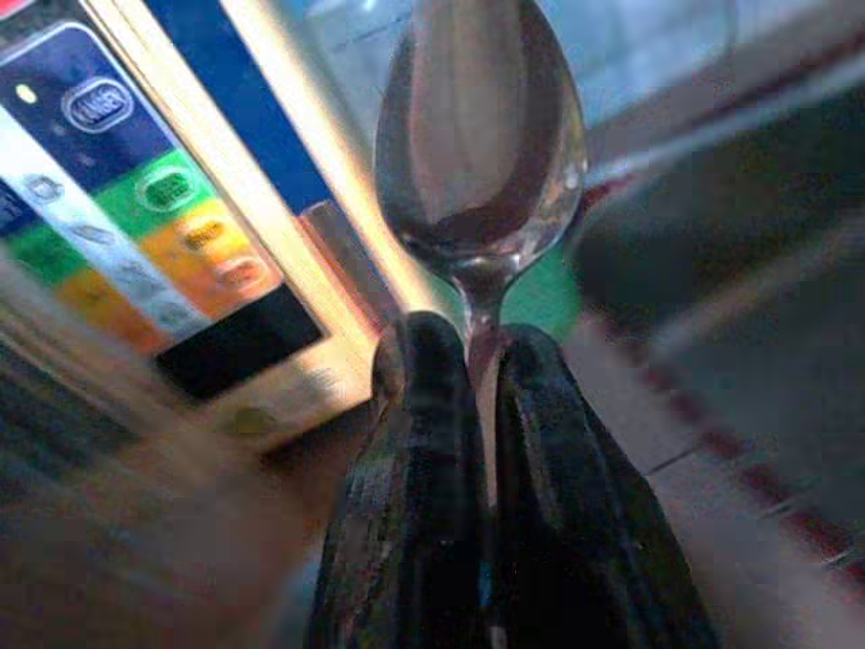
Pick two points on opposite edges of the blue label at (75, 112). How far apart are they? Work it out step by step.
Physical span ≈ 3.5 cm
Opposite edges: (38, 141), (125, 75)
Span in pixels = √((125 - 38)² + (141 - 75)²) = 109 px
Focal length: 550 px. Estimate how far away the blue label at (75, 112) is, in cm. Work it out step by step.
Distance = focal length × physical span / span in pixels = 550 × 3.5 / 109 = 17.7 cm
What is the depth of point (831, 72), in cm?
35.6
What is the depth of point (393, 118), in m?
0.110
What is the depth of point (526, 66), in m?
0.102
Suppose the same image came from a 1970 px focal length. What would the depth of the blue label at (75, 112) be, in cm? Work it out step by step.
Distance = focal length × physical span / span in pixels = 1970 × 3.5 / 109 = 63.3 cm
